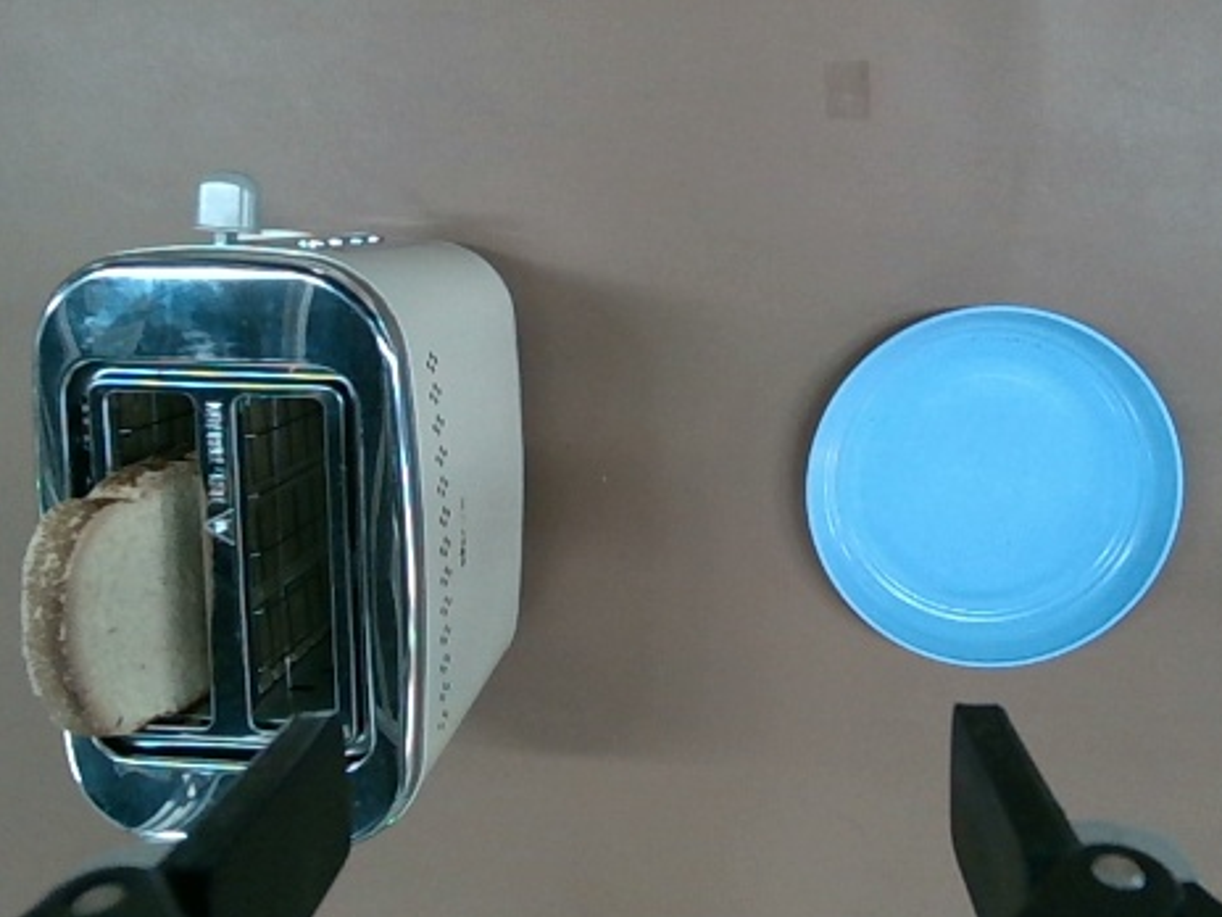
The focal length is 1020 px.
the blue plate_width: 7.8 in
Euclidean distance the toaster at [335, 375] to the blue plate at [996, 454]: 13.6 in
camera range to the blue plate: 21.9 in
